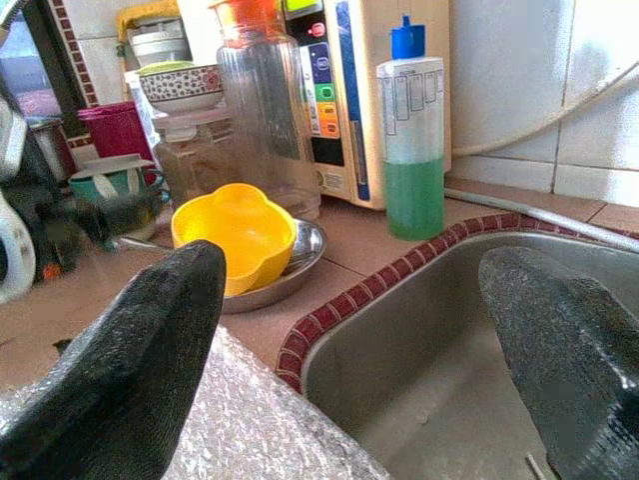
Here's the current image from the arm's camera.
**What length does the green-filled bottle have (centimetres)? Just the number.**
19.4

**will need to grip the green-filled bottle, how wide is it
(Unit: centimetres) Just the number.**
5.5

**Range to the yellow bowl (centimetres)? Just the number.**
38.7

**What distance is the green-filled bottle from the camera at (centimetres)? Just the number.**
34.2

